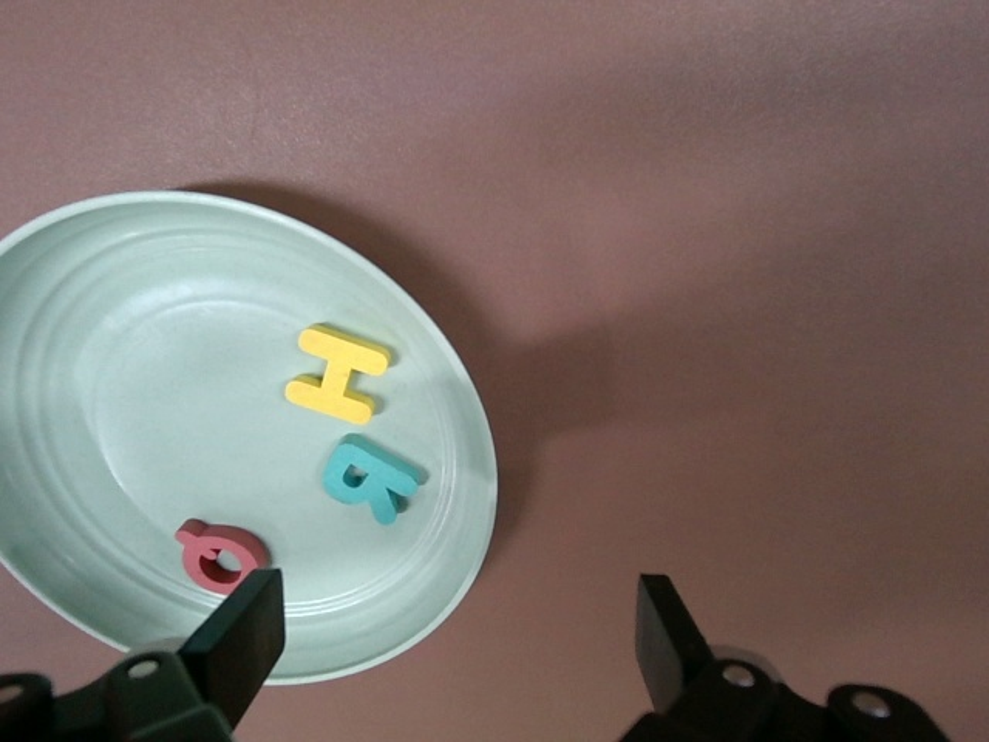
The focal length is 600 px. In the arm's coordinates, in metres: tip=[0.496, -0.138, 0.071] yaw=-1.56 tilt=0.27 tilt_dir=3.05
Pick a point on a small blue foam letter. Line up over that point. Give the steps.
Small blue foam letter: pixel (362, 472)
Spot straight below the gripper: (474, 498)
Error right in the picture: about -0.045 m
Error up in the picture: about 0.000 m
Picture right, in the arm's axes = (cos(yaw), sin(yaw)) = (cos(-1.56), sin(-1.56)) = (0.011, -1.000)
Picture up, in the arm's axes = (-sin(yaw), cos(yaw)) = (1.000, 0.011)
Move = error right * picture right + error up * picture up = -0.045 * (0.011, -1.000) + 0.000 * (1.000, 0.011) = (0.000, 0.045) m
Goal = tip + move = (0.496, -0.138) + (0.000, 0.045) = (0.496, -0.093) m
Length of the move = sqrt(0.000^2 + 0.045^2) = 0.045 m
Lined up already (within 0.02 m)? 0.045 >= 0.02, so no
